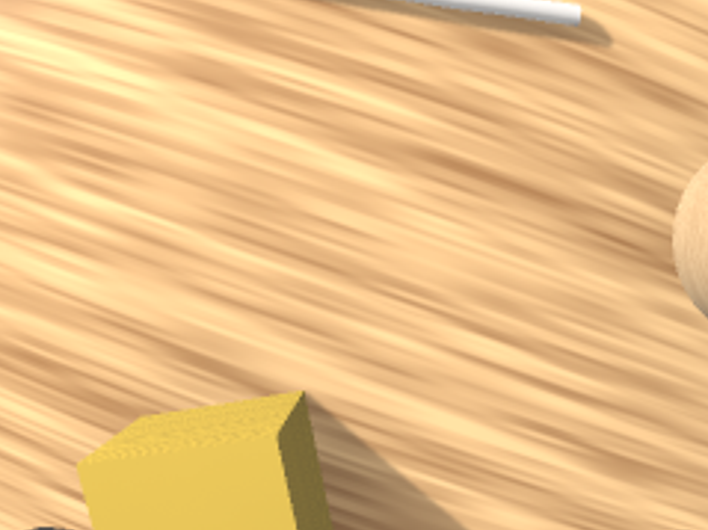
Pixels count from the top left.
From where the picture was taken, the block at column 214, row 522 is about 0.16 m away.
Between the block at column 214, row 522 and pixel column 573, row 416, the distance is 0.10 m.
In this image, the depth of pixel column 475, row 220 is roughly 0.20 m.
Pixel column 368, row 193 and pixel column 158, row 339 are 0.07 m apart.
